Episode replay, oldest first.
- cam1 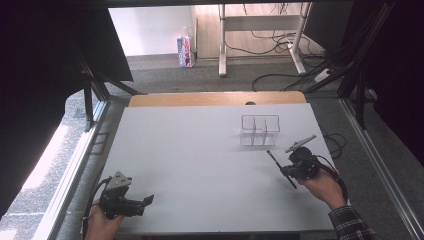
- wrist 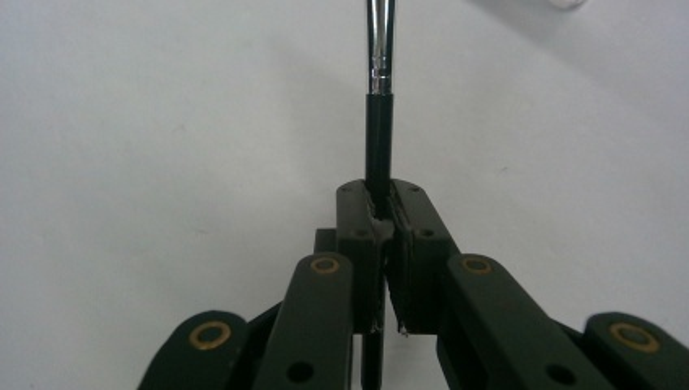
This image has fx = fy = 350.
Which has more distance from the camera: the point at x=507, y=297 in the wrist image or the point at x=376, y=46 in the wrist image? The point at x=376, y=46 in the wrist image
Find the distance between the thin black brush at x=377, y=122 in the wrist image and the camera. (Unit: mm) Roughly 91 mm
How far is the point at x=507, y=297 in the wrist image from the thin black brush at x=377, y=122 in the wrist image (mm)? Roughly 51 mm
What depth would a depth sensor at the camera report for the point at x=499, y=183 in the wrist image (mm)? Roughly 142 mm
